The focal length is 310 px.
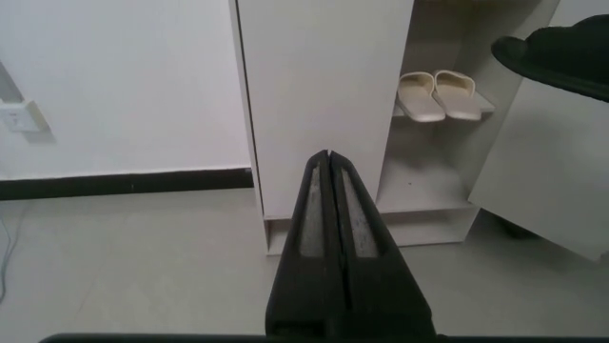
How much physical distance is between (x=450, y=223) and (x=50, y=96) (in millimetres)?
1018

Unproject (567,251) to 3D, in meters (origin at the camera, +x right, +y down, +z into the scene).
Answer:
(0.655, 0.187, 0.771)

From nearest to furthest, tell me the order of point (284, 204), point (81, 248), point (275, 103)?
point (275, 103), point (284, 204), point (81, 248)

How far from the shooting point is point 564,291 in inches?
27.43

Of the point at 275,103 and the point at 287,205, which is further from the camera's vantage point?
the point at 287,205

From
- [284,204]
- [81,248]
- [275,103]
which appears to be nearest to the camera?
[275,103]

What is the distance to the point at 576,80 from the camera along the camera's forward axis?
0.796 feet

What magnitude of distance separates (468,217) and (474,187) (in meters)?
0.101

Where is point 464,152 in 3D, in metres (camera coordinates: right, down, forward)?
(0.377, -0.054, 0.729)

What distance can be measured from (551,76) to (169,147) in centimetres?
80.6

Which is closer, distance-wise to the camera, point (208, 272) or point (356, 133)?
point (356, 133)

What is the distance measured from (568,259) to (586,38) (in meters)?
0.744

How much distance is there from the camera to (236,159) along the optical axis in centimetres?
87.7

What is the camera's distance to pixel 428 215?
0.823 m

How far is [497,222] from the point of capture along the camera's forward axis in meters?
0.846

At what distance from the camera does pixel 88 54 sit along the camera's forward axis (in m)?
0.672

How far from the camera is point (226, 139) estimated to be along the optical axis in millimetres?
835

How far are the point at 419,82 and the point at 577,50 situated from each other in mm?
412

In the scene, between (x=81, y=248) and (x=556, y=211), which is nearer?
(x=556, y=211)

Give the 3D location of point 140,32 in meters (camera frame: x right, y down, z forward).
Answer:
(-0.345, -0.301, 0.654)

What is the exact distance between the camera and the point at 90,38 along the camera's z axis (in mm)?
653

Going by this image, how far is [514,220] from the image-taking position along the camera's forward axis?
2.097ft

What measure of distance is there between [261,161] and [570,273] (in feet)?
2.514
